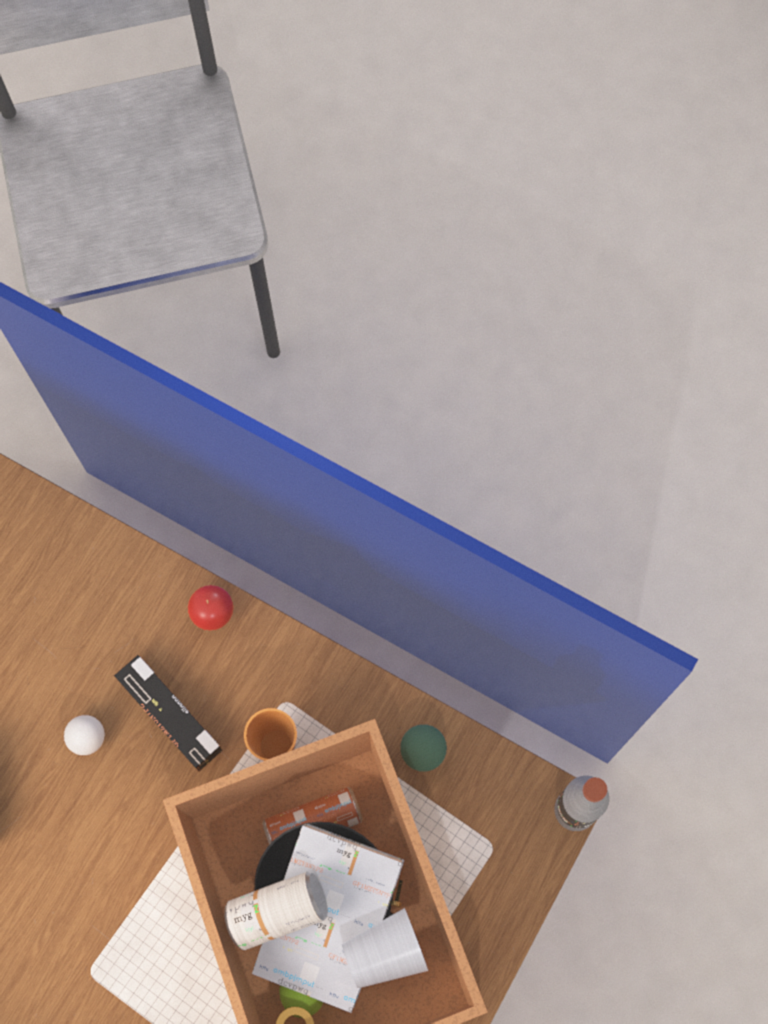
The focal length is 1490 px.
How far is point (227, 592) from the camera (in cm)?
219.4
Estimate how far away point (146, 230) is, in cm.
267.3
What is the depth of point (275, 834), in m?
2.064
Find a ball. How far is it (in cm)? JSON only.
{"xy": [423, 747], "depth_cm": 209.1}
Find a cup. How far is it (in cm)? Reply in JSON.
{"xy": [270, 734], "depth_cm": 215.9}
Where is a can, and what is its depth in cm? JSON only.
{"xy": [276, 910], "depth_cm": 191.5}
